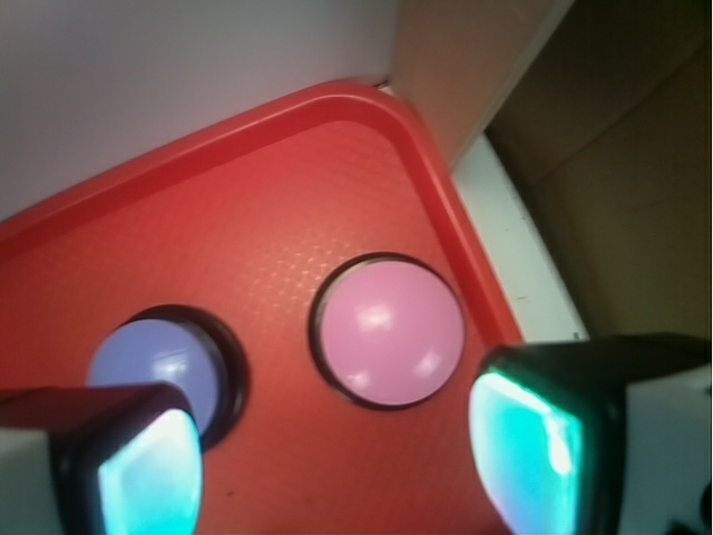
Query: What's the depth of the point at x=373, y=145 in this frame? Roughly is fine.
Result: Looks like 23 centimeters.
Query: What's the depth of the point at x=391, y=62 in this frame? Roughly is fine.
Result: Looks like 22 centimeters.
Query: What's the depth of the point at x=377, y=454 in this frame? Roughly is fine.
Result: Looks like 20 centimeters.
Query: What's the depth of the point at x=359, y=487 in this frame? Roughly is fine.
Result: Looks like 20 centimeters.
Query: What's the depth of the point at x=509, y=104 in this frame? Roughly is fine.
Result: Looks like 23 centimeters.
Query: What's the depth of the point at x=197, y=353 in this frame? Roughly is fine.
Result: Looks like 18 centimeters.
